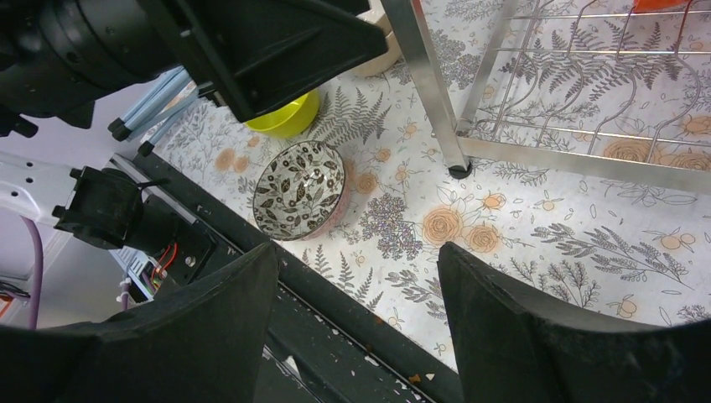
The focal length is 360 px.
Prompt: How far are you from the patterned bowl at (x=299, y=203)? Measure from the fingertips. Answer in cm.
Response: 30 cm

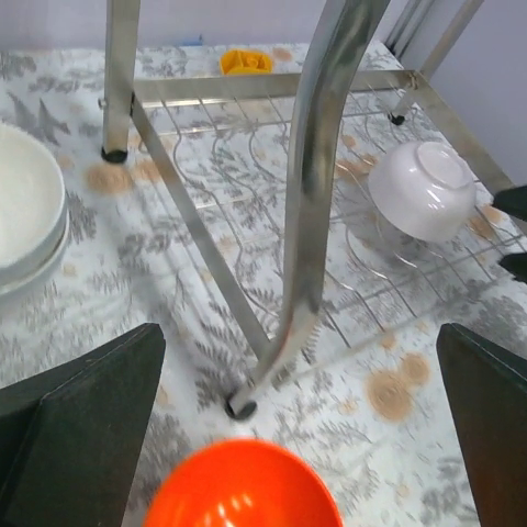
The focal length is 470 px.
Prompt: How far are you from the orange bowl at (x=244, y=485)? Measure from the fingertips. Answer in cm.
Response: 16 cm

